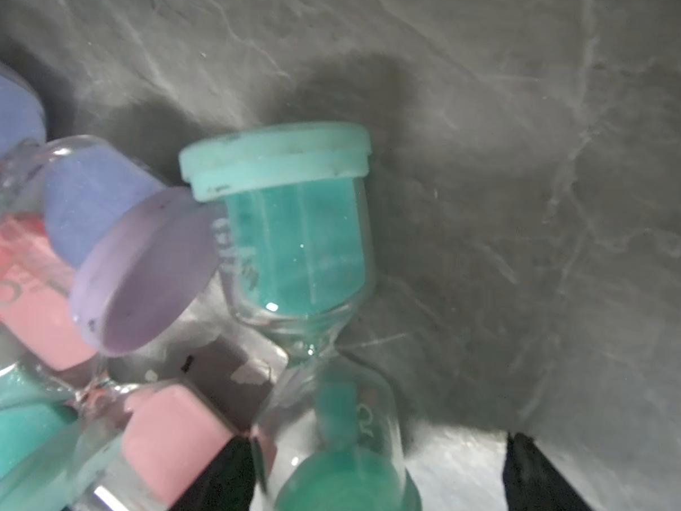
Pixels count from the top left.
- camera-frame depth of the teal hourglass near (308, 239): 3.6 inches
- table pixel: (630, 145)
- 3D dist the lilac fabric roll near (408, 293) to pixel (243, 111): not found
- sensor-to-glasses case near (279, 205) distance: can't see any glasses case
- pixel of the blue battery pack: no blue battery pack in view
